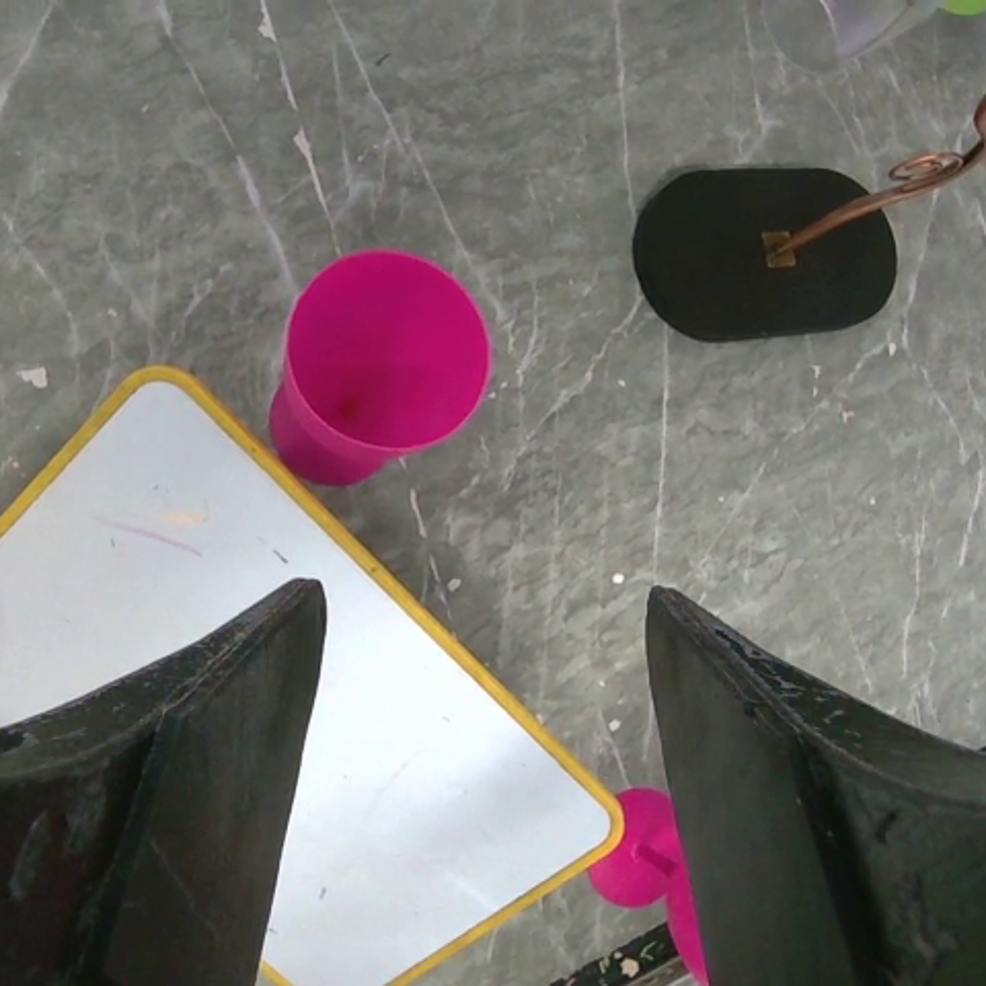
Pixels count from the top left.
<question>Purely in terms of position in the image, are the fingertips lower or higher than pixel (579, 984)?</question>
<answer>higher</answer>
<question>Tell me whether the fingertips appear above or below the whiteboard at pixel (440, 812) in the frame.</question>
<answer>above</answer>
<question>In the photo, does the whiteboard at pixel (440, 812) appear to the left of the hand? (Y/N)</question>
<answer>Y</answer>
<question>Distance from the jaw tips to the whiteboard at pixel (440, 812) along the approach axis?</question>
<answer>0.047 metres</answer>
